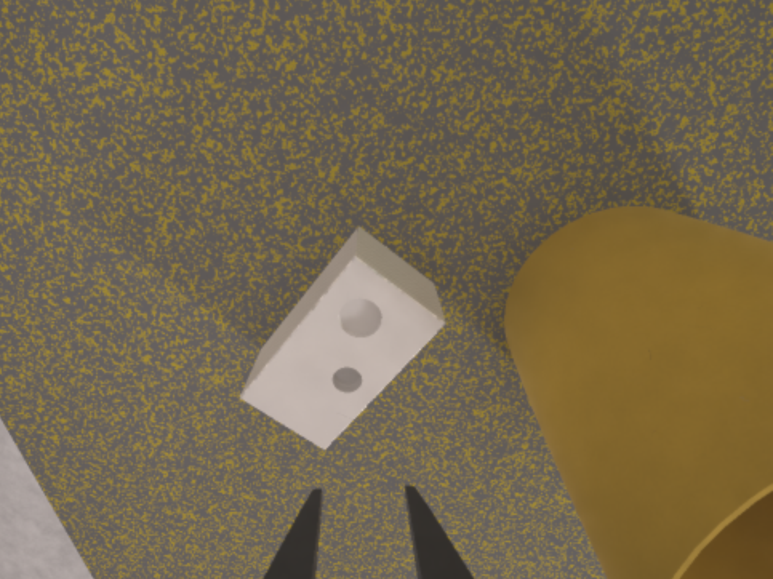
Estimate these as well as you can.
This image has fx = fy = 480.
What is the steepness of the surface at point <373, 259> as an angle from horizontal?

89 deg

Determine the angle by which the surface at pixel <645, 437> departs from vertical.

1 deg

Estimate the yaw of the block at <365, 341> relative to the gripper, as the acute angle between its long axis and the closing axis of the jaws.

51 deg

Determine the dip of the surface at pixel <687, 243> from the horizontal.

88 deg

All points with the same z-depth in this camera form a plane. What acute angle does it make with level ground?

23 deg

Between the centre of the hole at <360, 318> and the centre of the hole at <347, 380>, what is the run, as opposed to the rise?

1 inch

